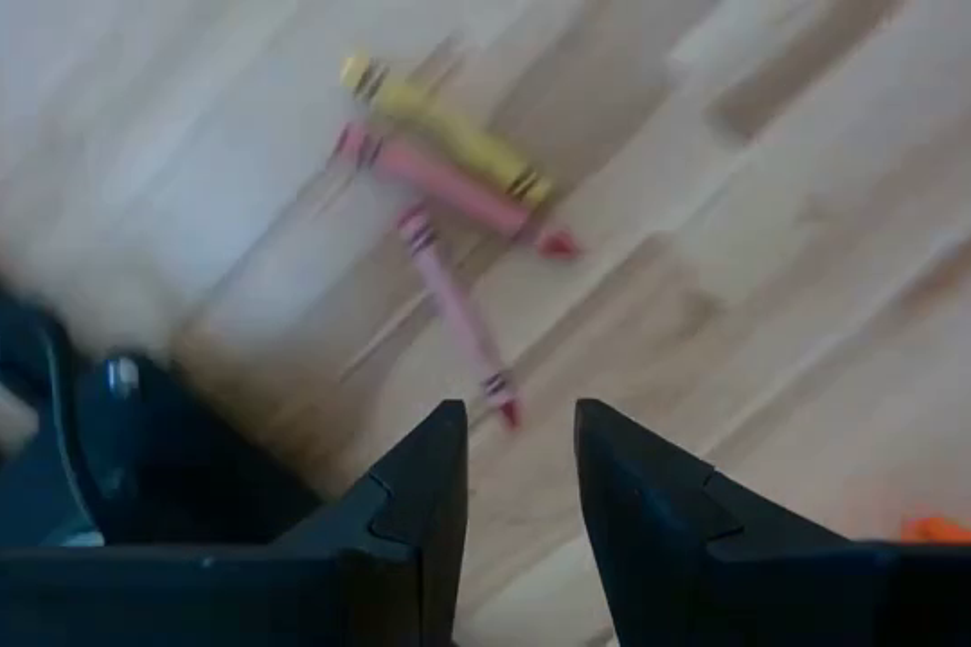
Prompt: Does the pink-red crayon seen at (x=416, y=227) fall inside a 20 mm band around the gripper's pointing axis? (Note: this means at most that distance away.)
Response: No.

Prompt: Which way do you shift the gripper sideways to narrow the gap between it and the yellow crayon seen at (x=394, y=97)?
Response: left

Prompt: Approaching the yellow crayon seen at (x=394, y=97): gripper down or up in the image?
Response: up

